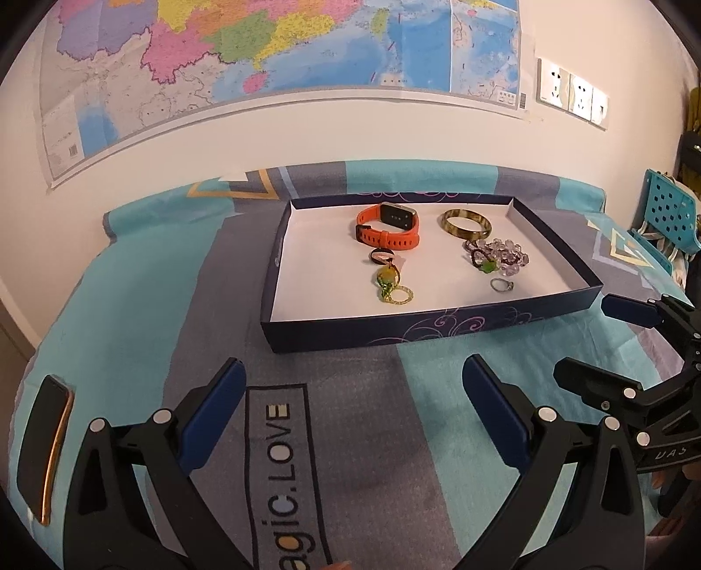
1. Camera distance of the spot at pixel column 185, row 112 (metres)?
0.276 metres.
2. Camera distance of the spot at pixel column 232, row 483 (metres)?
0.105 metres.
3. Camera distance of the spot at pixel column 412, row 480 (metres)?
0.111 metres.
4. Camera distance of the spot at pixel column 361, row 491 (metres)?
0.107 metres.
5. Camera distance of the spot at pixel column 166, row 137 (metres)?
0.290 metres.
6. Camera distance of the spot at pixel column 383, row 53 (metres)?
0.266 metres.
